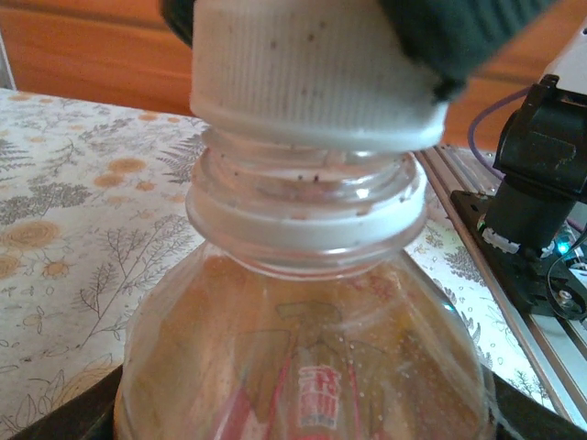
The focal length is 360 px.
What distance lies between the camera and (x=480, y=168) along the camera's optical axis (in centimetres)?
56.3

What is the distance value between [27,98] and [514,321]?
70.8cm

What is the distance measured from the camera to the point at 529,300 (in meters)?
0.285

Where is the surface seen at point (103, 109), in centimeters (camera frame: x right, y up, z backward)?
(-30.1, 17.3, -56.0)

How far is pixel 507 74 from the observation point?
57.2cm

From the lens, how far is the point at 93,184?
0.365 metres

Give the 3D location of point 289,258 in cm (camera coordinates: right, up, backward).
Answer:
(-0.1, -0.7, -6.6)

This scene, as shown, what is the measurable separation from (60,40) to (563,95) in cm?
70.1

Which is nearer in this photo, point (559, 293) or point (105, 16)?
point (559, 293)

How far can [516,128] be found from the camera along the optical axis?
0.297m

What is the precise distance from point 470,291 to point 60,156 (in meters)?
0.451

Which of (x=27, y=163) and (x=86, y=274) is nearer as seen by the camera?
(x=86, y=274)

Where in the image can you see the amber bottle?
(182, 367)

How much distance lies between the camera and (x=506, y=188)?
0.334 meters

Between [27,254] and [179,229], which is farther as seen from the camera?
[179,229]

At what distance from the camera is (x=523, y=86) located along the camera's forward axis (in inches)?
22.78

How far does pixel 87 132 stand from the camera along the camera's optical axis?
1.562 feet

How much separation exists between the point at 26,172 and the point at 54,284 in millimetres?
190
